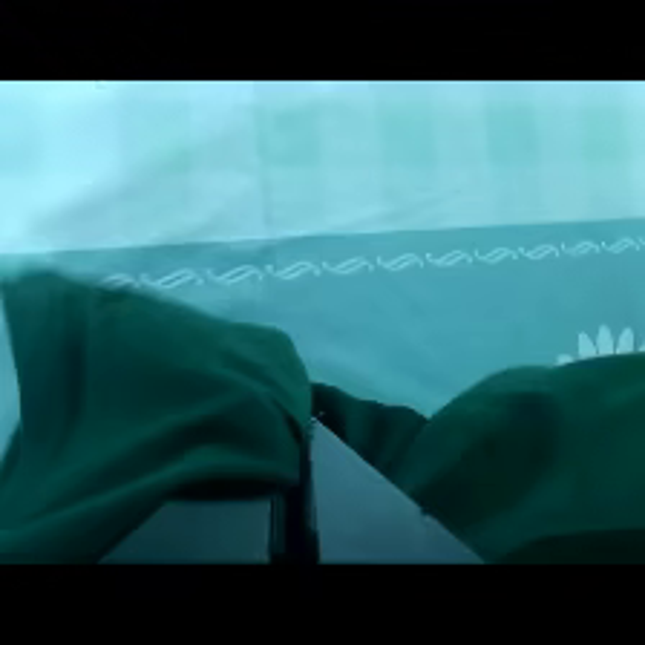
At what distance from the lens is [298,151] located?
398 mm

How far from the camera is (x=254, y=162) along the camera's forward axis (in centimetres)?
38.8

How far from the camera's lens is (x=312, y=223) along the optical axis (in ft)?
1.304

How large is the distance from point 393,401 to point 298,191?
13.5cm

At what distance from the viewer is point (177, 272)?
14.47 inches

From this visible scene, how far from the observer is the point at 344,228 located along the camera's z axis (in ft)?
1.326

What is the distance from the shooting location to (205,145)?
0.379m

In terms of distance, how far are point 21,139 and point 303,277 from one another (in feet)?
0.534

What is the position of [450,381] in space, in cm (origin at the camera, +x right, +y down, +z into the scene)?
(9.2, 2.9, 42.4)

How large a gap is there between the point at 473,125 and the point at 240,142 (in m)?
0.156

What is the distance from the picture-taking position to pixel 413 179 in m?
0.423

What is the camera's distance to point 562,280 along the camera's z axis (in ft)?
1.504

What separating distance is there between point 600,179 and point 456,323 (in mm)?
155

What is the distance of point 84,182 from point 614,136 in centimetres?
35.7

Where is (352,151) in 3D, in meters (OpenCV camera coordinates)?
(0.031, -0.108, 0.410)

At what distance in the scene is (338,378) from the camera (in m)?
0.397

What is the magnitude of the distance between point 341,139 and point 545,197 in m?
0.149

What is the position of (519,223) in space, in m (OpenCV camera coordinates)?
(0.142, -0.072, 0.448)
